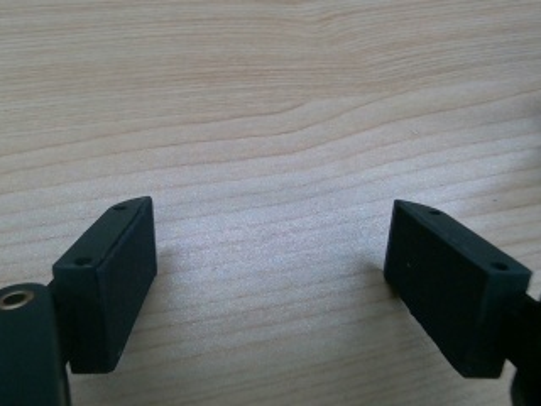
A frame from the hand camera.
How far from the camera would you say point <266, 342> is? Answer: Around 10.0 cm.
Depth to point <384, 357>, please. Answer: Looks like 10.2 cm.
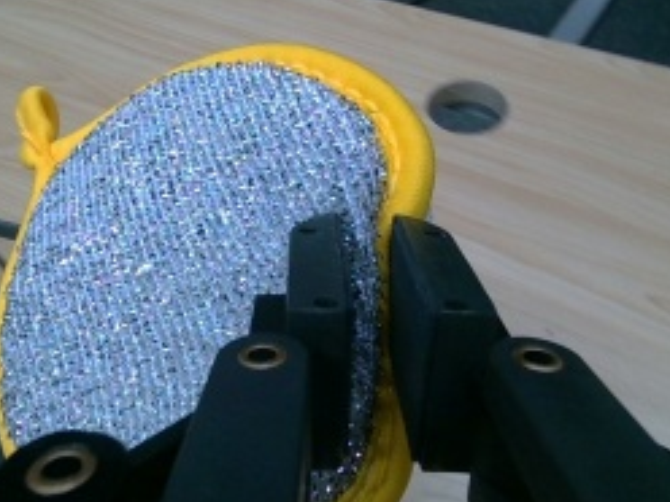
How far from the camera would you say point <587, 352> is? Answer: Around 26.9 cm.
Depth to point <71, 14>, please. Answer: Looks like 46.5 cm.
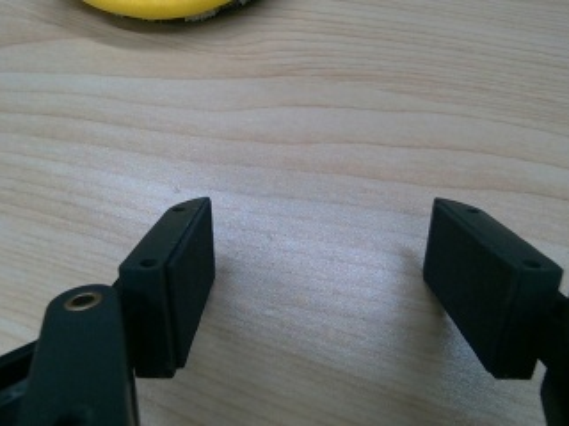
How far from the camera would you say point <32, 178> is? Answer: Around 12.4 cm.
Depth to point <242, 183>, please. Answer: Looks like 12.3 cm.
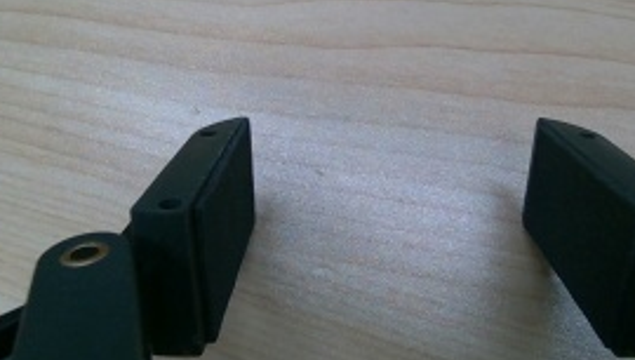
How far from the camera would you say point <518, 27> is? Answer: Around 12.9 cm.
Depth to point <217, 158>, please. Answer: Looks like 8.1 cm.
